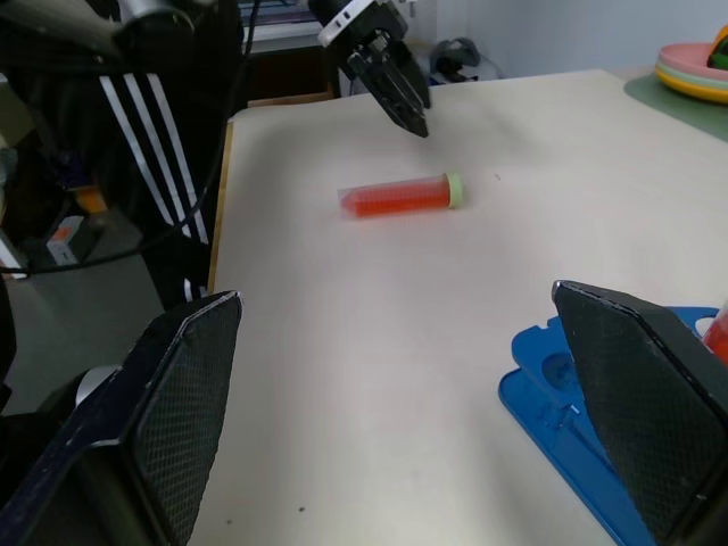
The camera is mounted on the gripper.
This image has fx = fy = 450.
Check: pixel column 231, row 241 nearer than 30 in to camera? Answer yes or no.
yes
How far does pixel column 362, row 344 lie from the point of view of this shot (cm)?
30.2 cm
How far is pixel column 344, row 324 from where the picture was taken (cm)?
31.7 cm
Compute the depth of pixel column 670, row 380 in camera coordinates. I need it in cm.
6.5 cm
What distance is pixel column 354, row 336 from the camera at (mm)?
308 mm
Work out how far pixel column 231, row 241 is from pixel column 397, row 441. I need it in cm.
24.2 cm
